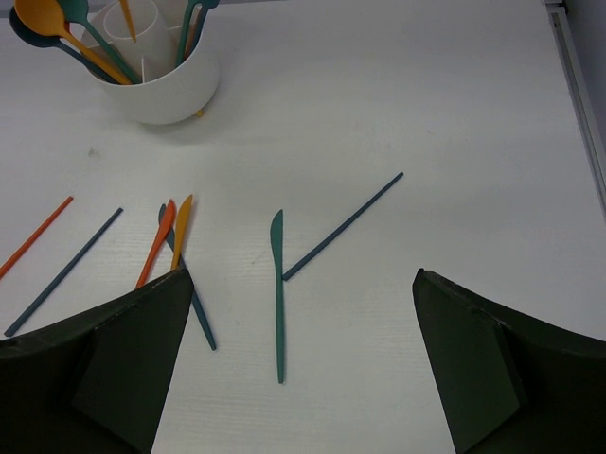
how far do the fingers have to go forward to get to the white cup @ 154,44
13.4 inches

Right or left: which way to slide the gripper toward the white cup @ 154,44?
left

How far are the tips of the gripper jaws from the dark blue stick @ 356,215?
11.3 inches

